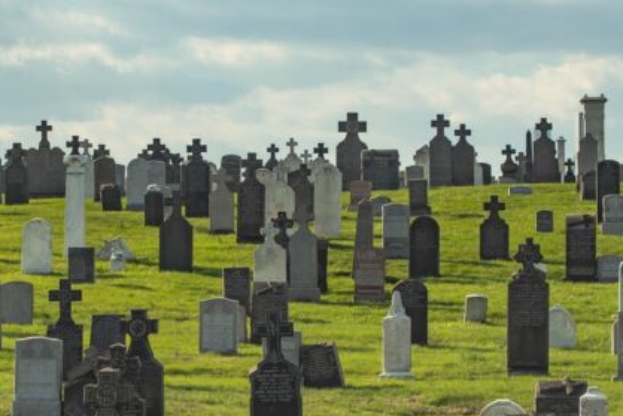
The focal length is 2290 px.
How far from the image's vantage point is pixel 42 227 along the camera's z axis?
4319cm

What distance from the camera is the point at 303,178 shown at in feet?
165

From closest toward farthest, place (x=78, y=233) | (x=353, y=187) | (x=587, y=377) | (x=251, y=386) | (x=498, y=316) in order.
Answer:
(x=251, y=386) < (x=587, y=377) < (x=498, y=316) < (x=78, y=233) < (x=353, y=187)

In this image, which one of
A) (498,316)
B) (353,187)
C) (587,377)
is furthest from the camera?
(353,187)

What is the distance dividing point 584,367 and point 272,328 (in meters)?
7.32

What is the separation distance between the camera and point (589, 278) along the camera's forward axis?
42619 millimetres

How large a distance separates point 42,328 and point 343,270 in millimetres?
9288

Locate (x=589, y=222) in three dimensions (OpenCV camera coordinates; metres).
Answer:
(5.12, 0.28, 42.54)

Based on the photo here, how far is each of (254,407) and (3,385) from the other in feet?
18.3

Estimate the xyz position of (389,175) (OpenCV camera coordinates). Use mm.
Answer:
(2074, -870, 61018)

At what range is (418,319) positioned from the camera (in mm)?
35341

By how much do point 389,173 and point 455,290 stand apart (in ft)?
64.0

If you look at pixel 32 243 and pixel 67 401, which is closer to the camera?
pixel 67 401

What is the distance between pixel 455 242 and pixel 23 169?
13886mm

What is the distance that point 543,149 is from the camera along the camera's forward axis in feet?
202

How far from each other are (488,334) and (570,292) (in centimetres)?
468

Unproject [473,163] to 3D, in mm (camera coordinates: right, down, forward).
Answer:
(4340, -1200, 61871)

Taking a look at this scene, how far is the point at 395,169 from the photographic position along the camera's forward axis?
61.2 meters

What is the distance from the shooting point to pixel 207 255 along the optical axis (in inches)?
1821

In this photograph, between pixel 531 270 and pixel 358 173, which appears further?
pixel 358 173

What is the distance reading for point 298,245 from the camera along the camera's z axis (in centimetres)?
4048

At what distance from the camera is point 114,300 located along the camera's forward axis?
39256mm
